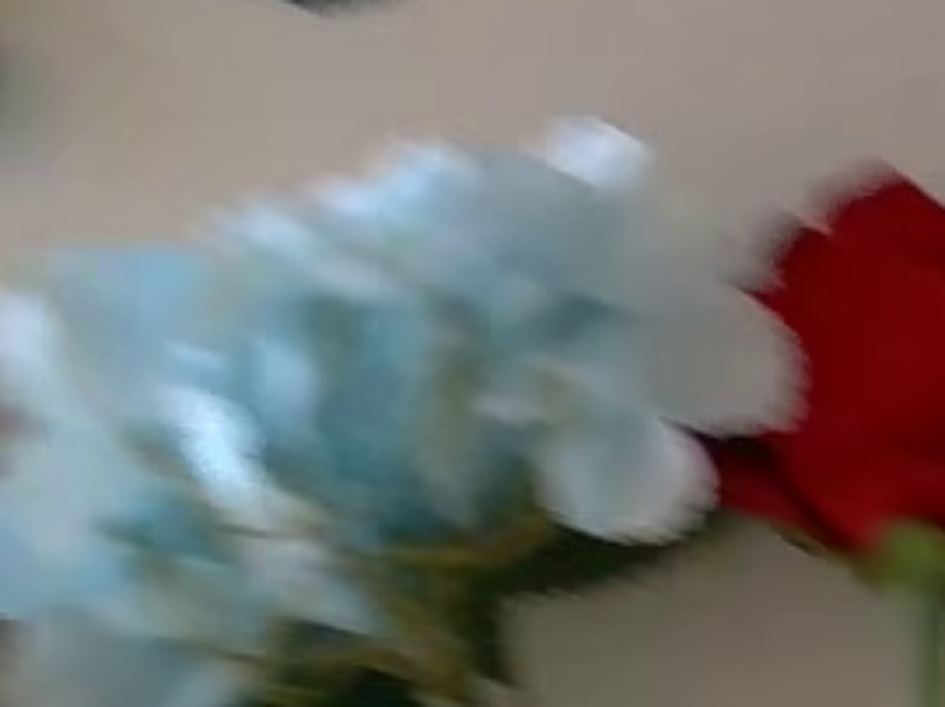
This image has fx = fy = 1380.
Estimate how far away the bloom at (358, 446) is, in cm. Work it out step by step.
True size: about 8.6 cm
Opposite edges: (283, 205), (429, 673)
Size in pixels = sqrt((429 - 283)^2 + (673 - 205)^2) = 490 px
Depth = focal length * true size / size in pixels = 1380 * 8.6 / 490 = 24.2 cm
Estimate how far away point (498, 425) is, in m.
0.226
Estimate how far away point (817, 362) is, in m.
0.221
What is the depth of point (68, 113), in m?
0.347
